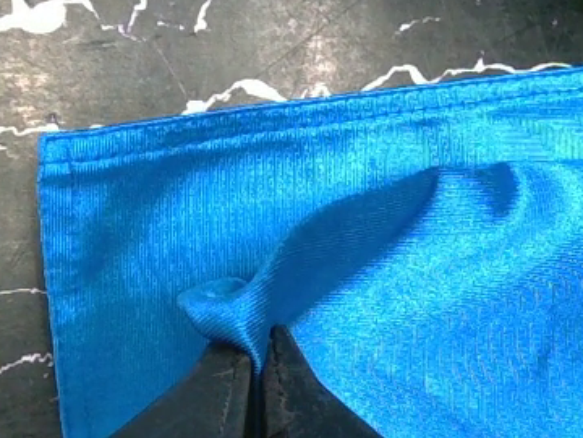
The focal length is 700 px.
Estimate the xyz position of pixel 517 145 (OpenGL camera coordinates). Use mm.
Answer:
(58, 19, -183)

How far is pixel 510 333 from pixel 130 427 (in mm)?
120

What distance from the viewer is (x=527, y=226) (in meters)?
0.174

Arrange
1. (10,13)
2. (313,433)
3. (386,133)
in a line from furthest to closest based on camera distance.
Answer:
(386,133) → (10,13) → (313,433)

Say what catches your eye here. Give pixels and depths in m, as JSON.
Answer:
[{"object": "napkin", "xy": [565, 276], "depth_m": 0.179}]

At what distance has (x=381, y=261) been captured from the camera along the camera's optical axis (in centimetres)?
16.3

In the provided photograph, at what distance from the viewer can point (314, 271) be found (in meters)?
0.160

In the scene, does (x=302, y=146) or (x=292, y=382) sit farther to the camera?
(x=302, y=146)

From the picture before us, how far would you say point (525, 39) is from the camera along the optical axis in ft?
0.606

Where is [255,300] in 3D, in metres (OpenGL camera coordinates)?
(-0.008, -0.017, -0.144)

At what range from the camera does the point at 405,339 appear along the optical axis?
170mm

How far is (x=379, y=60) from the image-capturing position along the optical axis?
0.174 meters

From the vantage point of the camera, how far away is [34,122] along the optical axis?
15.2cm

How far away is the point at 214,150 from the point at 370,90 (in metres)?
0.042

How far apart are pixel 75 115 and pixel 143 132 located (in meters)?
0.015

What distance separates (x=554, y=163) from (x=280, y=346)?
0.098 metres

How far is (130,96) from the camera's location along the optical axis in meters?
0.157

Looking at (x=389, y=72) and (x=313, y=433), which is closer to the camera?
(x=313, y=433)
